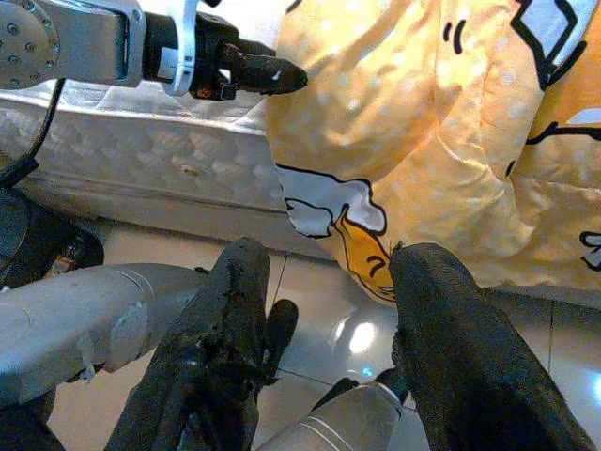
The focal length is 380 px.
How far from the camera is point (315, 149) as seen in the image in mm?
406

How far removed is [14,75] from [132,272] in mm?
197

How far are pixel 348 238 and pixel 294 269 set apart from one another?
0.423 metres

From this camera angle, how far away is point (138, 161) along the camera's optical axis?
620mm

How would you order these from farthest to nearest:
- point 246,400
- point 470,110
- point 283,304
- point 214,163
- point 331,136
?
point 283,304 → point 214,163 → point 331,136 → point 470,110 → point 246,400

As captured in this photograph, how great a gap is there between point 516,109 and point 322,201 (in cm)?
25.7

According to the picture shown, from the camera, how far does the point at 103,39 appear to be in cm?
23.7

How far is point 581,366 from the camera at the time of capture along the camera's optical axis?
0.671 metres

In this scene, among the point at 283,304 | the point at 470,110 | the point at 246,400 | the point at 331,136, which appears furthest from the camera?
the point at 283,304

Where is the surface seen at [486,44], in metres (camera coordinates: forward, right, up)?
(0.280, 0.139, 0.131)

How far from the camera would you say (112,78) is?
25.5cm

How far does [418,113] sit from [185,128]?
0.292 meters

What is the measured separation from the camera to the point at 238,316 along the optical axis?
0.069m

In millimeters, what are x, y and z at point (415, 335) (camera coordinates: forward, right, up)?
(83, 25, -25)

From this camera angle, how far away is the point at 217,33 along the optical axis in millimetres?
275

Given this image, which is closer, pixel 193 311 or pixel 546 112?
pixel 193 311

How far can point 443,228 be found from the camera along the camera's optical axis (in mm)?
362

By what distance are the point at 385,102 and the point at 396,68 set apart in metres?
0.029

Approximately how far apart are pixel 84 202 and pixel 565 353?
1.135 meters

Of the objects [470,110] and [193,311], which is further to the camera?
[470,110]

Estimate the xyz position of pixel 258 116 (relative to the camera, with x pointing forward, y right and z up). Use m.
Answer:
(0.408, -0.045, 0.112)

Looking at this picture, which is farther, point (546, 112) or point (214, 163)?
point (214, 163)

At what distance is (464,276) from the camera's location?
79 mm
